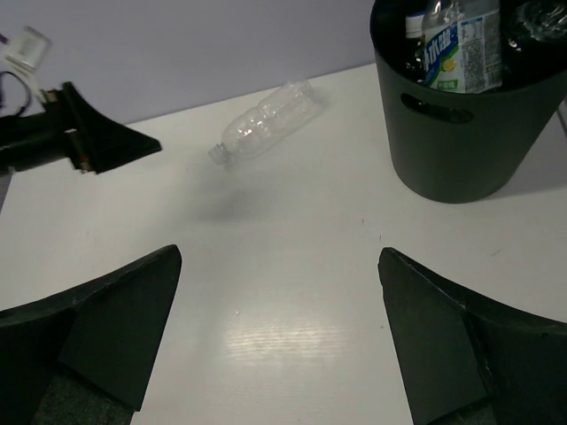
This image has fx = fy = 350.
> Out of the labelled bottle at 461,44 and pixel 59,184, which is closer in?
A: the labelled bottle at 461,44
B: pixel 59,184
A
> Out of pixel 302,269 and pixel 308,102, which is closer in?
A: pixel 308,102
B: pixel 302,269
B
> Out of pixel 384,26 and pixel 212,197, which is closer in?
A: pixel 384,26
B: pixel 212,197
A
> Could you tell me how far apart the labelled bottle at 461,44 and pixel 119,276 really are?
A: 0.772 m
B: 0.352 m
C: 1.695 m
B
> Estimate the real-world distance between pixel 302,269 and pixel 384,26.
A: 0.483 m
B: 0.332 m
B
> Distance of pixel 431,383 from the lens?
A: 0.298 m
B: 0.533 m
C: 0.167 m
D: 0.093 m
D
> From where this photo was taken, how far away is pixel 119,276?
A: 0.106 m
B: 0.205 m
A
